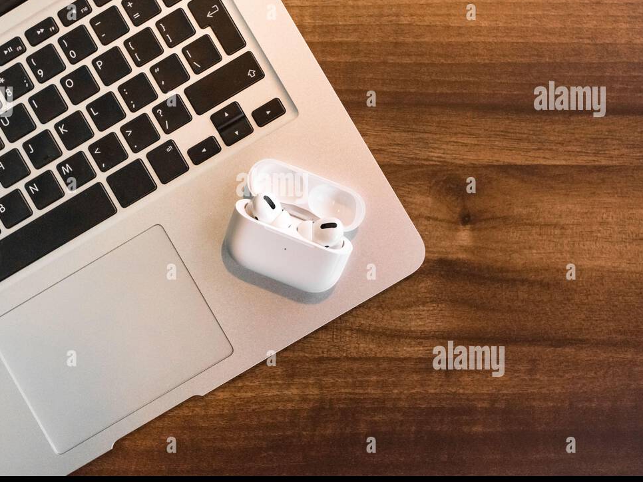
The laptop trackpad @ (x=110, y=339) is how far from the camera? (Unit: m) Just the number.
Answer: 0.444
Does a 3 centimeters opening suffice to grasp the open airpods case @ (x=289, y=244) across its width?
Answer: No
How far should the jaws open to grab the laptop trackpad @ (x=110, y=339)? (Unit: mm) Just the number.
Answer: 104
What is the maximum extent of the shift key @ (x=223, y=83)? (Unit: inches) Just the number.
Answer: 1.5
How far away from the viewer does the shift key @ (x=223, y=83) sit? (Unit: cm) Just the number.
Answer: 43.4
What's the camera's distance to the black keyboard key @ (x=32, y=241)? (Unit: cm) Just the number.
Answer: 43.8
